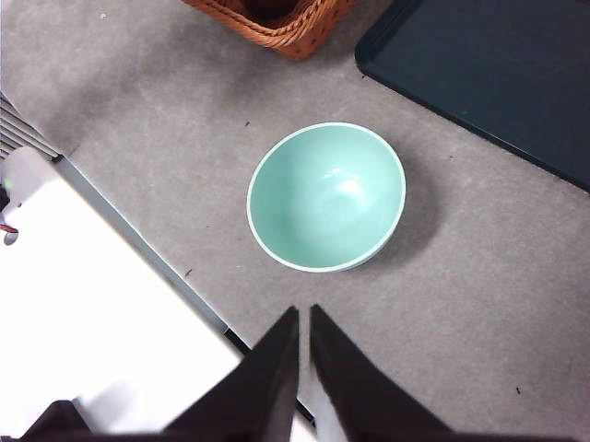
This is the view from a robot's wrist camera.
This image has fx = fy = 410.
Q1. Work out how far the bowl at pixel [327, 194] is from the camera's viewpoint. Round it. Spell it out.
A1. Fourteen inches.

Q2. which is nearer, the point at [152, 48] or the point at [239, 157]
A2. The point at [239, 157].

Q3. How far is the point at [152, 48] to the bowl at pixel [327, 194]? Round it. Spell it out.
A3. Twelve inches.

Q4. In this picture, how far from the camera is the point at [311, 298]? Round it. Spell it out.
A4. Thirteen inches.

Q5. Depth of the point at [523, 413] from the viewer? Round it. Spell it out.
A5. Eleven inches.

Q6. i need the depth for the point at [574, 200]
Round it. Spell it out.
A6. Twelve inches.

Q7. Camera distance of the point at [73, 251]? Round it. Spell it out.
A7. Seventeen inches.

